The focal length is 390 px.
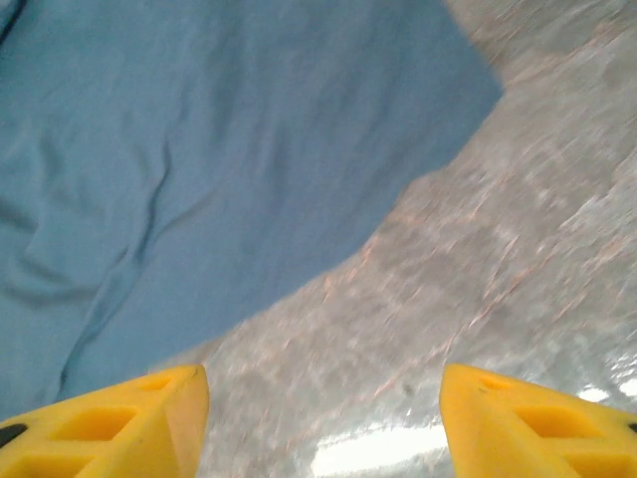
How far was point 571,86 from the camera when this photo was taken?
0.602 feet

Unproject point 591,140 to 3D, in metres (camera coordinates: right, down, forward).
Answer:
(0.128, -0.045, 0.184)

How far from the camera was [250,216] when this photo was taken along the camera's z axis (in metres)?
0.246

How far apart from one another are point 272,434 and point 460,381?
215 mm

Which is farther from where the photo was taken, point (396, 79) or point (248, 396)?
point (248, 396)

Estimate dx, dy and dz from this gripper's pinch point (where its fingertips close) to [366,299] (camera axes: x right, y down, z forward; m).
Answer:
(0.025, 0.002, 0.135)

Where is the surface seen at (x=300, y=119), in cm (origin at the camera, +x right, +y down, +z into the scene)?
(-1.3, -6.8, 22.8)

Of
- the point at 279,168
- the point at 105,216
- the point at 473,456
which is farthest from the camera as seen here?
the point at 105,216

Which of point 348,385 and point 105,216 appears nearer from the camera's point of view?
point 348,385

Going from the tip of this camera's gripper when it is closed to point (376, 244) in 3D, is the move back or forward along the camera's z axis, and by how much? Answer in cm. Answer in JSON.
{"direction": "forward", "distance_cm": 12.9}

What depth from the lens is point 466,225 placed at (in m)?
0.206

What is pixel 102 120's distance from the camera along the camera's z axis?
0.274m

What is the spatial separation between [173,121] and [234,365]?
6.61 inches

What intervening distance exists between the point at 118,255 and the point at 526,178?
0.270 m

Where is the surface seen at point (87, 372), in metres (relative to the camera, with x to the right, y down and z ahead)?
(-0.188, 0.110, 0.308)

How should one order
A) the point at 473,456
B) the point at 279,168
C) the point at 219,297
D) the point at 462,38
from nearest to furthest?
the point at 473,456 → the point at 462,38 → the point at 279,168 → the point at 219,297

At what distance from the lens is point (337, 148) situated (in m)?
0.223

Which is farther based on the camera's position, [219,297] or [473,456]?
[219,297]

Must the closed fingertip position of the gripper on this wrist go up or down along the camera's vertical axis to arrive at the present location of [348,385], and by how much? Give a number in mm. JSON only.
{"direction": "down", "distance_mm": 57}

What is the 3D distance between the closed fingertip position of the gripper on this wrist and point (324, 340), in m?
0.149

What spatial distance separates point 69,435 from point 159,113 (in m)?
0.234

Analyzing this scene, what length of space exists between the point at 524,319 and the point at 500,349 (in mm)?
21

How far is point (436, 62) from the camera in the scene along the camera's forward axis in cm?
20.1

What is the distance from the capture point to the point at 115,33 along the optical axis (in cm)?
26.2

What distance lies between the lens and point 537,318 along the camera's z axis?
0.656 ft

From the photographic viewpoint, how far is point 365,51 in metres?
0.212

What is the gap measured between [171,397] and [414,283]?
16.5 cm
